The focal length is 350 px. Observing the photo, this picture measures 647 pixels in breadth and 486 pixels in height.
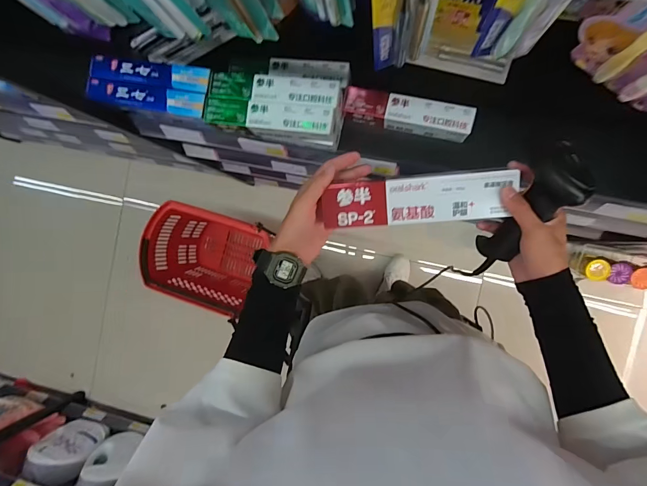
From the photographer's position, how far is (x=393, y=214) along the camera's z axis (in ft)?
1.40

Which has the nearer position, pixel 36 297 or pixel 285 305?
pixel 285 305

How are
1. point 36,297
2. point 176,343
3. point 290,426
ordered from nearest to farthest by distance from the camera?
point 290,426
point 36,297
point 176,343

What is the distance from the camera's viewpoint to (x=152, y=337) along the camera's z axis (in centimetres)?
167.0

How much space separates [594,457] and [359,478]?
26.9cm

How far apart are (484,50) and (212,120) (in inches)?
16.95

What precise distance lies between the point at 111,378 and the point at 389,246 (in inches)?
53.76

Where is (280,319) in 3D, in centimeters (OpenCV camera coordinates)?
(-5.5, 9.8, 45.5)

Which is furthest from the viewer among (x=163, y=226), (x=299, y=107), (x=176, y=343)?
(x=176, y=343)

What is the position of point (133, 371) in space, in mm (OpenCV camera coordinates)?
(-873, 587, 1629)

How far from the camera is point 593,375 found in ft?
1.25

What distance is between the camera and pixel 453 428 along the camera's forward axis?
0.26 meters

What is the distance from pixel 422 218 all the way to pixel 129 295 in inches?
62.38

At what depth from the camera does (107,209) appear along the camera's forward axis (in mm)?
1545

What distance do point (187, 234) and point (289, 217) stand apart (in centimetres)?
108.5

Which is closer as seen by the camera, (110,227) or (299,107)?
(299,107)

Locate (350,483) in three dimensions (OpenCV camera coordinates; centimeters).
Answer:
(1.8, 15.8, 23.3)

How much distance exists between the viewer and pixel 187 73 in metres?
0.62

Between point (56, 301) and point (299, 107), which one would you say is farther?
point (56, 301)

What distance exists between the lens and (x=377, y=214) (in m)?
0.43

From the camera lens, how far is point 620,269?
1059mm

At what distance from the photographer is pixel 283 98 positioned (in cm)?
59.5

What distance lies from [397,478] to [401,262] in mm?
1184
